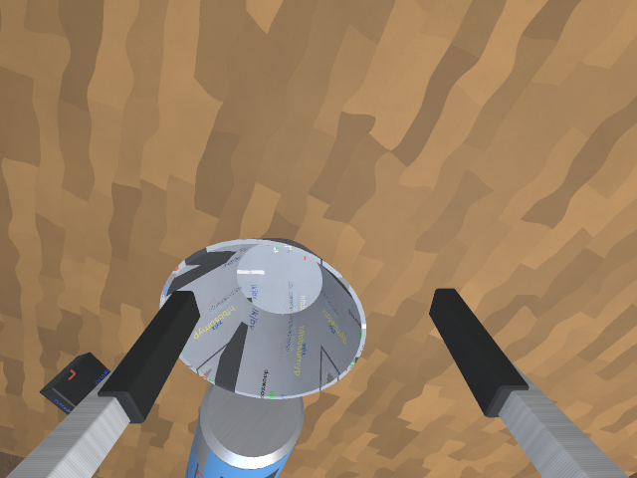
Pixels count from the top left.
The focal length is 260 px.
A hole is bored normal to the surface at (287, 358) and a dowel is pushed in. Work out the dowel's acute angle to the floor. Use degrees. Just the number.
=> 24
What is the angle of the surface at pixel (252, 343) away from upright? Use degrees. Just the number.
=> 24
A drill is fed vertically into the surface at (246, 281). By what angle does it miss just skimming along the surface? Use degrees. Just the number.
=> 90
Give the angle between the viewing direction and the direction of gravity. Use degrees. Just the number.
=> 25
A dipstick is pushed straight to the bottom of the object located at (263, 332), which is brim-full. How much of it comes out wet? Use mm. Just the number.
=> 50
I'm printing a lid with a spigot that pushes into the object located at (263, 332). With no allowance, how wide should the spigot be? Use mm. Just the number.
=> 105
